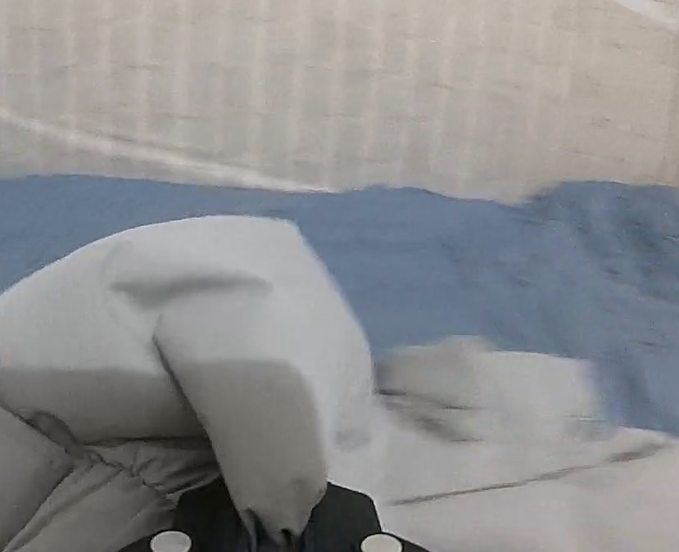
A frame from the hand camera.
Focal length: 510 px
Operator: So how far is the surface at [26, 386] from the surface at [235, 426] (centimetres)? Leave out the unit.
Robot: 6.2
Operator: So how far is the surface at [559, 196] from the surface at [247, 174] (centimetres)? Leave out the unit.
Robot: 76.9
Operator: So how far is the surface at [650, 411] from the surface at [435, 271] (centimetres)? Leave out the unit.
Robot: 48.0
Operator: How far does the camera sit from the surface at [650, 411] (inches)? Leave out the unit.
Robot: 27.8
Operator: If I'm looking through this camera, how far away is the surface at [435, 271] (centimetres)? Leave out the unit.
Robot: 97.8
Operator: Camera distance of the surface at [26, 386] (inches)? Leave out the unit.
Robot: 4.6
